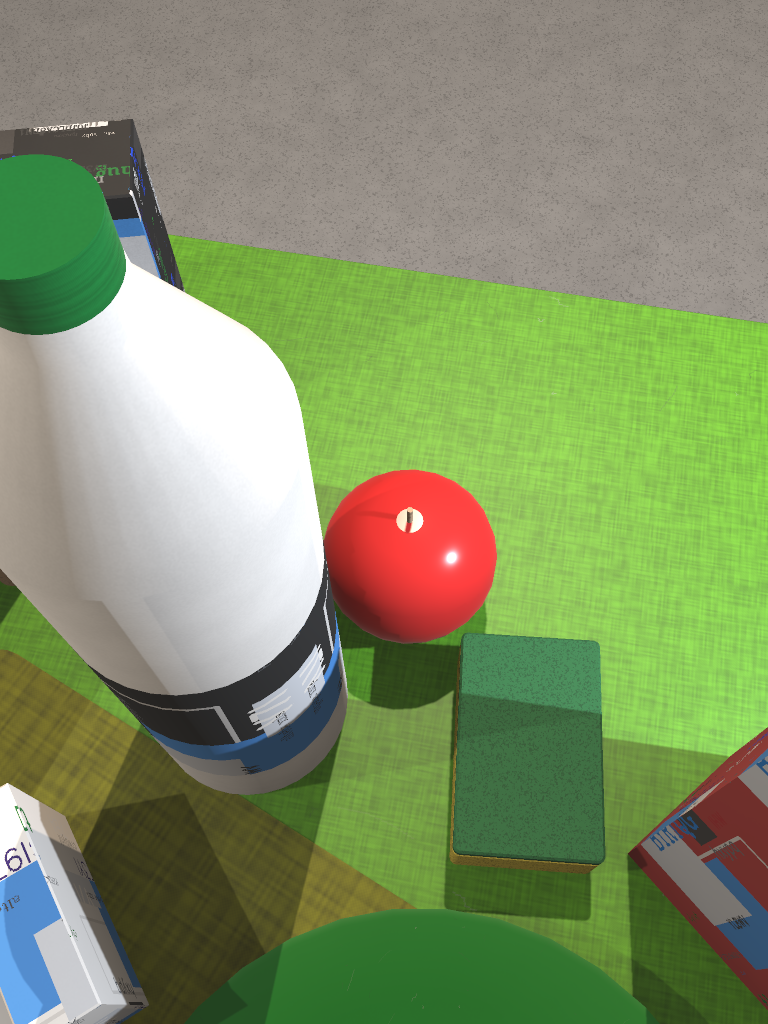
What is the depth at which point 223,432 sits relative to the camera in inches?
8.79

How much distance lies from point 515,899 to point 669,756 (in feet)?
0.308

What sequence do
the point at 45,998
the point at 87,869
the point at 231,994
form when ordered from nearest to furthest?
the point at 45,998 < the point at 231,994 < the point at 87,869

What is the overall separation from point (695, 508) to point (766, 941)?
0.215 metres

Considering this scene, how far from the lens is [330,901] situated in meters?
0.418

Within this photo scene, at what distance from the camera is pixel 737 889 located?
1.119 ft

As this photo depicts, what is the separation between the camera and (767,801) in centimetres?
27.9

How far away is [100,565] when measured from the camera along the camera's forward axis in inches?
8.84

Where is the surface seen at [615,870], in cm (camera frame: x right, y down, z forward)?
(9.9, 15.3, 42.2)

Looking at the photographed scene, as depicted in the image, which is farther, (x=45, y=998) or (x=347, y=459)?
(x=347, y=459)

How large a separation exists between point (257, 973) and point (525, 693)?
154 millimetres

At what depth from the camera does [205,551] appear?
23.0 centimetres

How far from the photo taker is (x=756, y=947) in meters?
0.362

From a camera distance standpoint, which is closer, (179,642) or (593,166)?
(179,642)

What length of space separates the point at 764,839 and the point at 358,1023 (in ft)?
0.610

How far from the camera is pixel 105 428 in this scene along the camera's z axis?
8.07 inches

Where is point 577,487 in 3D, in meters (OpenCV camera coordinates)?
(0.099, -0.012, 0.505)
